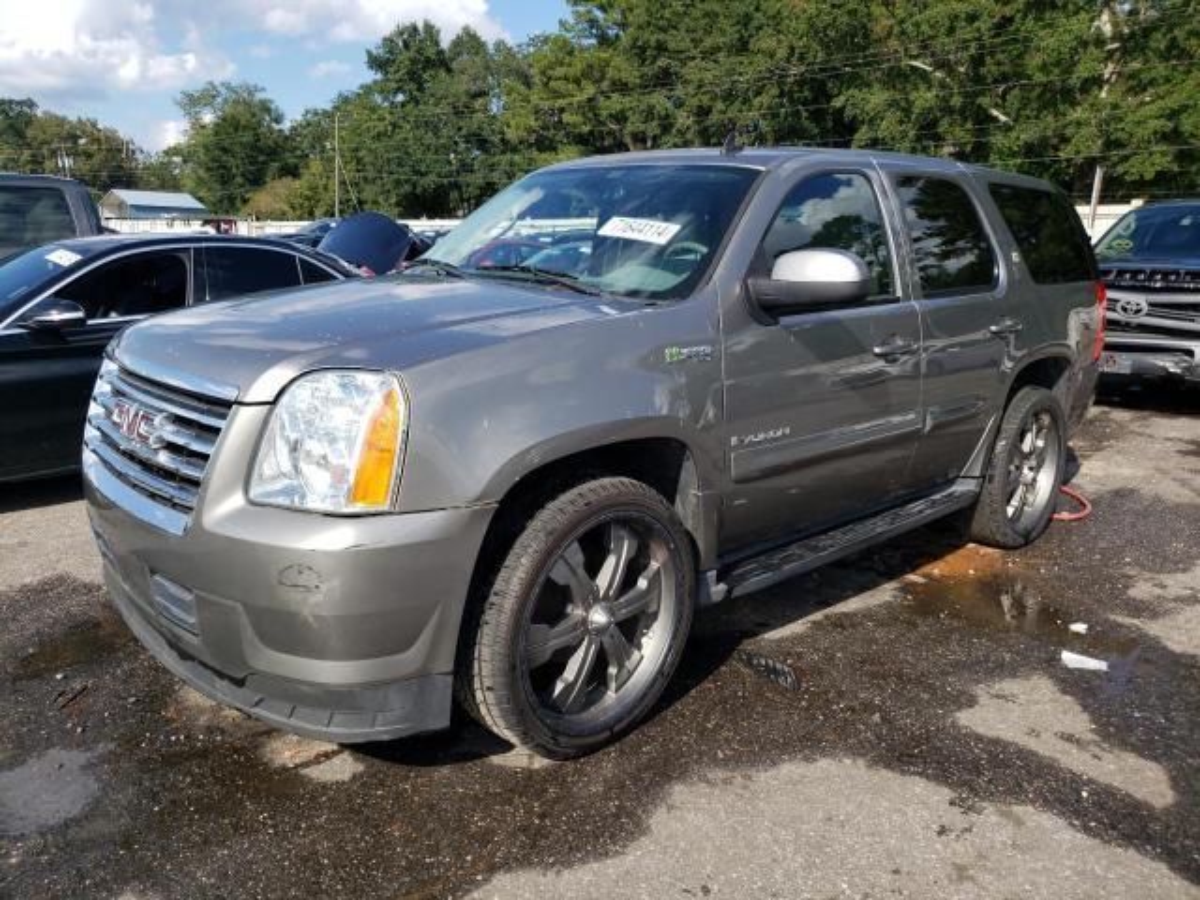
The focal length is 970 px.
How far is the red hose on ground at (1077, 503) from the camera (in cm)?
582.6
